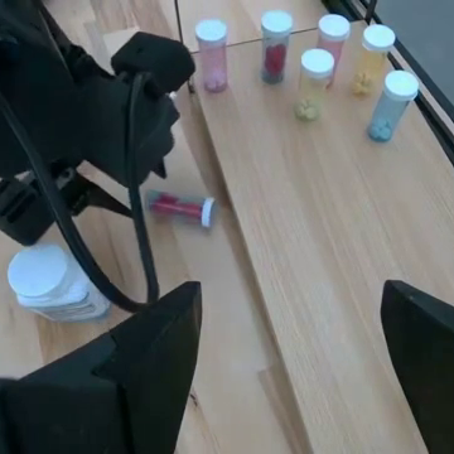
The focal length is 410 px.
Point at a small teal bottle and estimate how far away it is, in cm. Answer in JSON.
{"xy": [400, 90], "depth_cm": 31.4}
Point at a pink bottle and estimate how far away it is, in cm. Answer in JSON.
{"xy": [333, 24], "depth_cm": 34.0}
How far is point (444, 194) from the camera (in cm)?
34.7
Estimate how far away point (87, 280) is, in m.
0.297
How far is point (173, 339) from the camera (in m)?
0.081
